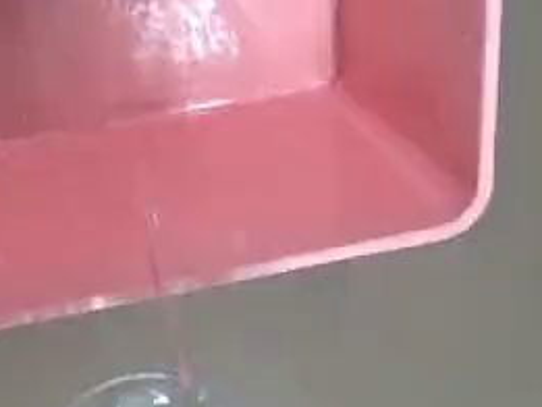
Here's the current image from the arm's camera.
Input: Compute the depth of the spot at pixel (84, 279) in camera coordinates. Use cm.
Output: 21.3 centimeters
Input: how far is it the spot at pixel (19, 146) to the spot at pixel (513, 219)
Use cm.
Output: 21.1 centimeters
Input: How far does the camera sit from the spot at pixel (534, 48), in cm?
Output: 32.3 centimeters
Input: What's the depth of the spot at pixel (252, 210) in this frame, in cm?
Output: 23.6 centimeters
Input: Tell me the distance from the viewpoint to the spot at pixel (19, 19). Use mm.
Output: 268 millimeters
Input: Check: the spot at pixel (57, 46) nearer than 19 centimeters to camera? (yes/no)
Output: No
